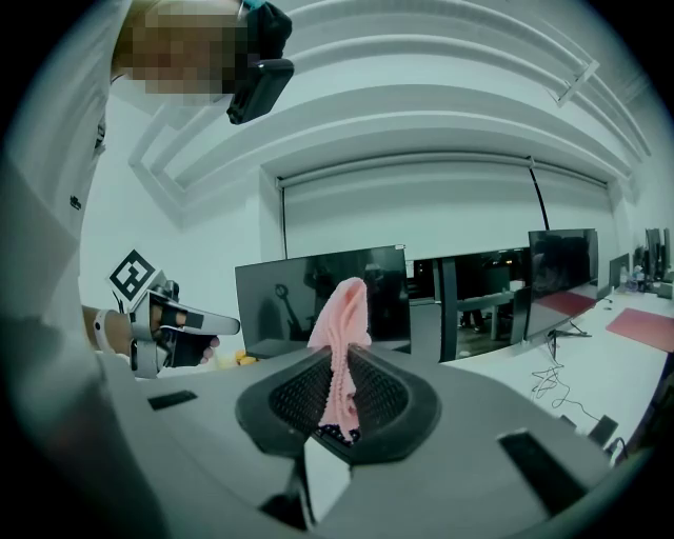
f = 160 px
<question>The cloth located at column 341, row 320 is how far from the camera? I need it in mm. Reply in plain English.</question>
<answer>The photo places the cloth located at column 341, row 320 at a depth of 110 mm.</answer>
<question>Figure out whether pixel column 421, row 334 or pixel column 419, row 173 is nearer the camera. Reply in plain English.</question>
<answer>Of pixel column 419, row 173 and pixel column 421, row 334, the shallower in depth is pixel column 421, row 334.</answer>
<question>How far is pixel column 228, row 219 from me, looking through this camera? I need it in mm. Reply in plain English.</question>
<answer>The camera is separated from pixel column 228, row 219 by 799 mm.</answer>
